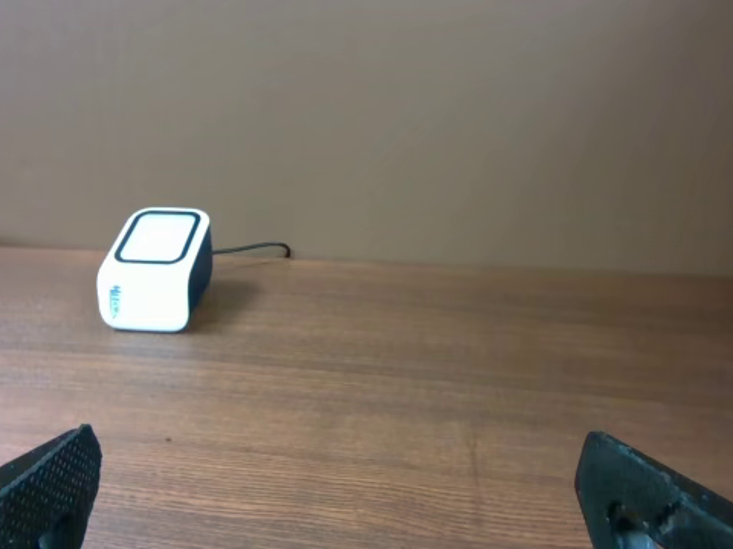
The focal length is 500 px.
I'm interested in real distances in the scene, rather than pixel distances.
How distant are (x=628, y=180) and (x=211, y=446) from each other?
0.522m

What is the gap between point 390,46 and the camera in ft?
1.720

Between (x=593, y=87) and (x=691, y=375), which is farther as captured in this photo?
(x=593, y=87)

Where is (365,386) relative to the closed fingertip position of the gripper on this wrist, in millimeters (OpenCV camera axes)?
(4, 57, 313)

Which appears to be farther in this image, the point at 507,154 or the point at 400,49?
the point at 507,154

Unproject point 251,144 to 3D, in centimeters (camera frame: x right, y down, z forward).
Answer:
(-13.7, -15.4, 57.7)

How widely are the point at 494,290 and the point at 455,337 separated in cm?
11.6

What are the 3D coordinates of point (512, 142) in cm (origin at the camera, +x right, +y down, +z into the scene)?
(16.3, -14.8, 56.5)

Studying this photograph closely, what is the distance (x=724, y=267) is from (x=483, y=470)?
479 mm

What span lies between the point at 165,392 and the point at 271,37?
0.380 m

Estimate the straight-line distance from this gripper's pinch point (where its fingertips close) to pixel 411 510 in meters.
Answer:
0.236

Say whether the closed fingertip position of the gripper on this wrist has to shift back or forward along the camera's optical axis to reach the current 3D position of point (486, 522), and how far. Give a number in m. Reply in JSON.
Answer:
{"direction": "forward", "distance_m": 0.202}

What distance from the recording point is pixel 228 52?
0.533 metres

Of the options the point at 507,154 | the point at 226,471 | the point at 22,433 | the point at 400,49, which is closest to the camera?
the point at 226,471

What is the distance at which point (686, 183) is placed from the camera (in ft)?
1.893

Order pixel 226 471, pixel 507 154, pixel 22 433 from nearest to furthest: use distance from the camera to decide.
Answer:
pixel 226 471 → pixel 22 433 → pixel 507 154

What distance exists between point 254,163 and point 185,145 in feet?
0.280

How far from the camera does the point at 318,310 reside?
1.700 ft

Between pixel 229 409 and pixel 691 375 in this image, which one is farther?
pixel 691 375

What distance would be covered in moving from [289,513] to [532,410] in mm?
201

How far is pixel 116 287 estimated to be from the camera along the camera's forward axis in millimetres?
451

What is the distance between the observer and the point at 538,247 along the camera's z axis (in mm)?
620

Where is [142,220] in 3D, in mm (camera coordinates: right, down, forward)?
(-236, -57, 508)

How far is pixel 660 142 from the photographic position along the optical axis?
0.557 m

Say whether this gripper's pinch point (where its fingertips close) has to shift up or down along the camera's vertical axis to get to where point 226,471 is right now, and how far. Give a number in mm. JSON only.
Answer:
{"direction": "down", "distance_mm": 95}

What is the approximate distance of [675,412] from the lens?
39.4cm

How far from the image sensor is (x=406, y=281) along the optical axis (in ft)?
1.933
